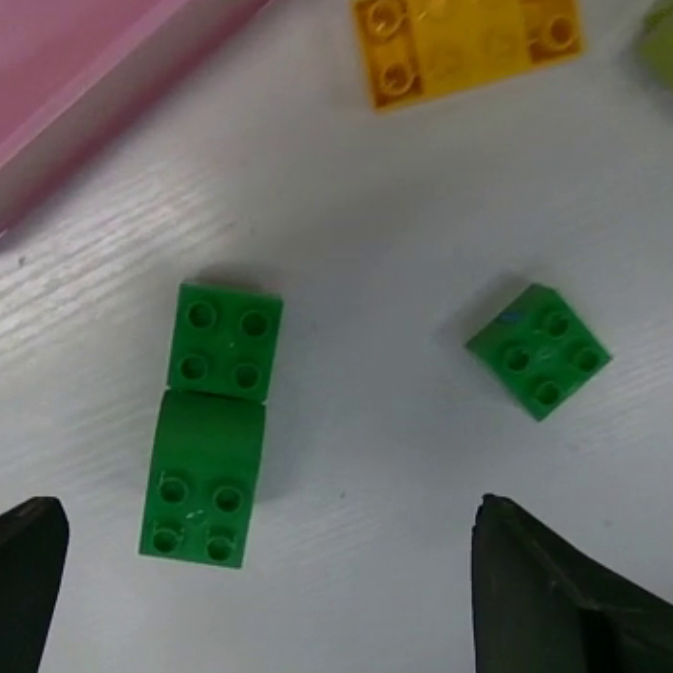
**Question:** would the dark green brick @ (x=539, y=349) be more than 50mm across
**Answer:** No

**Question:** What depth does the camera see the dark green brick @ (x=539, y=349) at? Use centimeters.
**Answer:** 24.0cm

